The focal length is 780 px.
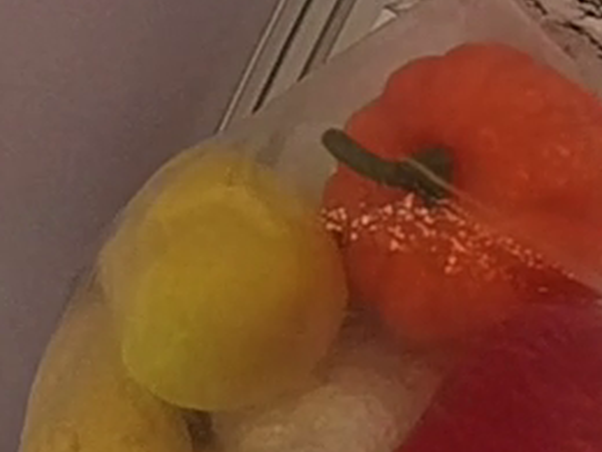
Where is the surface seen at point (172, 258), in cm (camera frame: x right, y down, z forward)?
(-3.0, 0.8, 18.2)

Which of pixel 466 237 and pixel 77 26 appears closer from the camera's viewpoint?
pixel 466 237

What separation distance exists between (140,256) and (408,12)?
125 mm

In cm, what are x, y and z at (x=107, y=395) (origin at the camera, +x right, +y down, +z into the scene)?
(-4.8, 4.1, 18.7)

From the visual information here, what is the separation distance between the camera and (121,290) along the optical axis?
192mm

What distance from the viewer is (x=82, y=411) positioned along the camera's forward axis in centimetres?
18.5

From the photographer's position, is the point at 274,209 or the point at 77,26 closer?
the point at 274,209

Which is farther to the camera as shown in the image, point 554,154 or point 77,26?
point 77,26

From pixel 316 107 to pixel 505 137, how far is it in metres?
0.104

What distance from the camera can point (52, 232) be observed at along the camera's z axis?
29.8 centimetres

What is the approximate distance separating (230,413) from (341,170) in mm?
64

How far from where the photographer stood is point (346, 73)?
263mm

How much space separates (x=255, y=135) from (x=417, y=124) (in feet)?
0.354

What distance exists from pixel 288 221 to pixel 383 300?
0.029 metres

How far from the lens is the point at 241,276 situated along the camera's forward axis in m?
0.177

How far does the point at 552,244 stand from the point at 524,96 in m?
0.036

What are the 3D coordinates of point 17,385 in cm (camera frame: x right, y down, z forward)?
(-12.2, 6.7, 31.7)

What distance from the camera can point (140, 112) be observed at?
303mm

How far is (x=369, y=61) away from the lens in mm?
259

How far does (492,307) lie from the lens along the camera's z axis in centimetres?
17.1

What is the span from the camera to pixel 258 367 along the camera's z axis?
18.0 cm
